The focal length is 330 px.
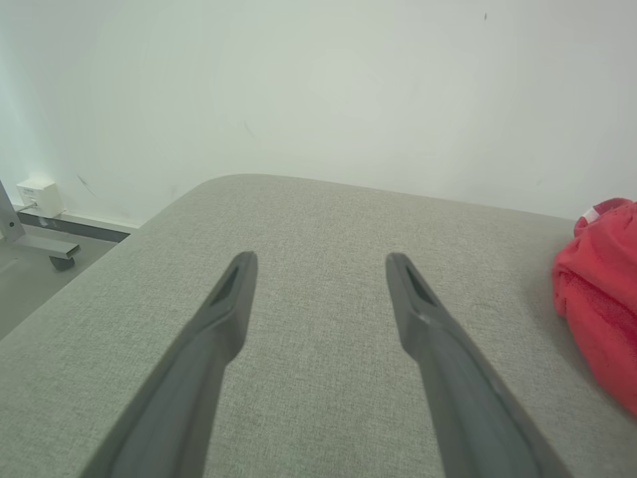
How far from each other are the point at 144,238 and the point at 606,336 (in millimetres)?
421

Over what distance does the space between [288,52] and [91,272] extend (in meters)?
0.475

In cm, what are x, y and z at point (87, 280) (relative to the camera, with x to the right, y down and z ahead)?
(-22.3, 4.0, 30.1)

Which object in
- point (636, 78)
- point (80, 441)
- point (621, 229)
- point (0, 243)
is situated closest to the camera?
point (80, 441)

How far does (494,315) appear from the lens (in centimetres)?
25.9

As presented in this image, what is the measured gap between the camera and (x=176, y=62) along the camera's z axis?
0.606 metres

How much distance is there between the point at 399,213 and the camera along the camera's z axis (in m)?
0.399

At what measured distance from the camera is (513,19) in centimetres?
47.9

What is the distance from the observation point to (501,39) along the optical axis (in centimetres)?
49.4

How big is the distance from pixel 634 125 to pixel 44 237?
134.3cm

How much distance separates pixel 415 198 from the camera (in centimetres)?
45.0

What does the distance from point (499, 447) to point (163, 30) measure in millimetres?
752

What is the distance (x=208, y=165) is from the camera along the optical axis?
2.315 ft

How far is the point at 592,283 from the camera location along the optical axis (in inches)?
9.40

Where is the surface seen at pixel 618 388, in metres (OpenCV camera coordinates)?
(0.192, 0.096, 0.206)

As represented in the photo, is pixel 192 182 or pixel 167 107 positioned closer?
pixel 167 107

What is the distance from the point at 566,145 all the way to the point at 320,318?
572mm

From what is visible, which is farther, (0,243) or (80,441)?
(0,243)

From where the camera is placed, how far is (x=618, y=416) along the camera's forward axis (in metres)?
0.200

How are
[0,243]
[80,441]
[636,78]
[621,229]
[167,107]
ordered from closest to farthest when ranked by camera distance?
[80,441] → [621,229] → [636,78] → [167,107] → [0,243]

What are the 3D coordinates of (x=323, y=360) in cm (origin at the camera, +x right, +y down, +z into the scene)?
(0.3, 8.3, 22.3)

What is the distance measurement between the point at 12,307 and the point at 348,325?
839 mm

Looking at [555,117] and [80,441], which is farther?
[555,117]
